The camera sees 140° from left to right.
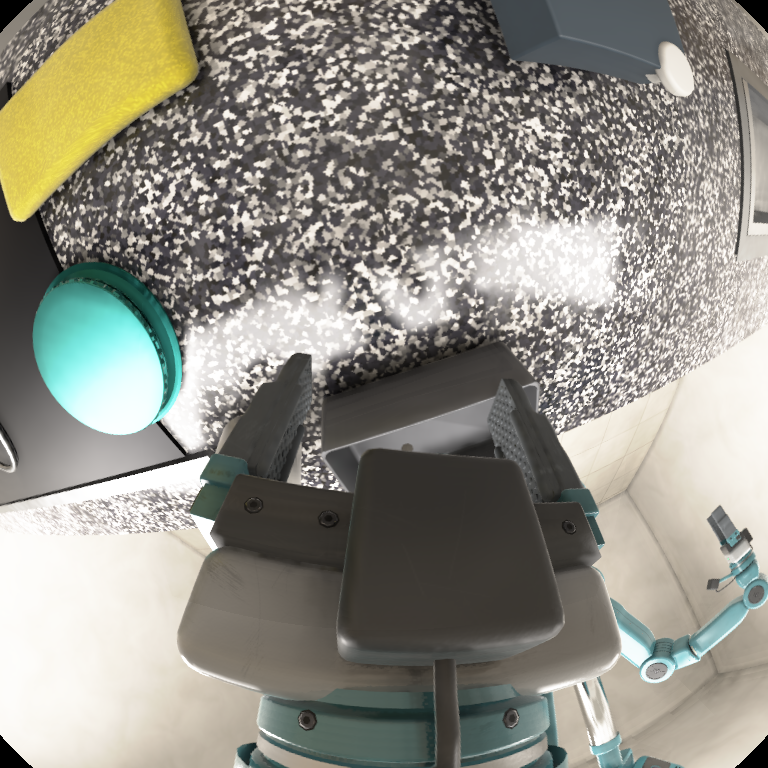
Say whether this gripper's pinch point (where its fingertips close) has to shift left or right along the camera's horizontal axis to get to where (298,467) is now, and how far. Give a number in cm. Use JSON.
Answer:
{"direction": "left", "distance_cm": 8.1}

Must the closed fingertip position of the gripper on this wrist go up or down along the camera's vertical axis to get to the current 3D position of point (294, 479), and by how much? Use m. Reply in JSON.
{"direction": "down", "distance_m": 0.071}

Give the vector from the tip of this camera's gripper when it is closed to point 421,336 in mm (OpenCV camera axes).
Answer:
(17, -38, 75)

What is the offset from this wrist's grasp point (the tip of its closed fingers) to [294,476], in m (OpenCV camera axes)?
(-0.080, 0.069, 0.071)

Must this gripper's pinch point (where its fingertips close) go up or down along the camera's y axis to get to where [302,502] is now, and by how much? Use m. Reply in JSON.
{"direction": "down", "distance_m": 0.025}

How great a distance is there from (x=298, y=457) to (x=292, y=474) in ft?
0.086

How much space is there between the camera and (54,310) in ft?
0.439

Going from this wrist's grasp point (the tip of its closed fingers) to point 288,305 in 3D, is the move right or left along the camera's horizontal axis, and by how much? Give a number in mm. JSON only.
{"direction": "left", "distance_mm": 76}

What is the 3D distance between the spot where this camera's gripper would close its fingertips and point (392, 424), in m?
0.054

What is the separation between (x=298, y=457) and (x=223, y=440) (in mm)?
65

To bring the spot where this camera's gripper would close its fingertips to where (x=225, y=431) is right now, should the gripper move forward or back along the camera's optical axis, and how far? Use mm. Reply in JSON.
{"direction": "forward", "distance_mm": 82}

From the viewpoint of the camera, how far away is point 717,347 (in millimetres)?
307

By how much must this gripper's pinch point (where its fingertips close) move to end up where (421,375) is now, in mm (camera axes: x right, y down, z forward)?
(18, -9, 78)

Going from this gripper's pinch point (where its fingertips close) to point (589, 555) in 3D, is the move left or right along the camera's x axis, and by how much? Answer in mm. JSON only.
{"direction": "right", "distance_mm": 40}

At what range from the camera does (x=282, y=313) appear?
20.6cm

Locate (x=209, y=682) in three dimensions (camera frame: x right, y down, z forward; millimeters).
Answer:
(-1450, 2481, 1454)

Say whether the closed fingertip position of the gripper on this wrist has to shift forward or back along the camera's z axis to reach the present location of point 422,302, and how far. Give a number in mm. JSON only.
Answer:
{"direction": "forward", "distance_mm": 58}

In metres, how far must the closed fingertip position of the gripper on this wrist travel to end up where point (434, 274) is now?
0.094

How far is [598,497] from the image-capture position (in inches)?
107.88

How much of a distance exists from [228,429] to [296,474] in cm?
7.0
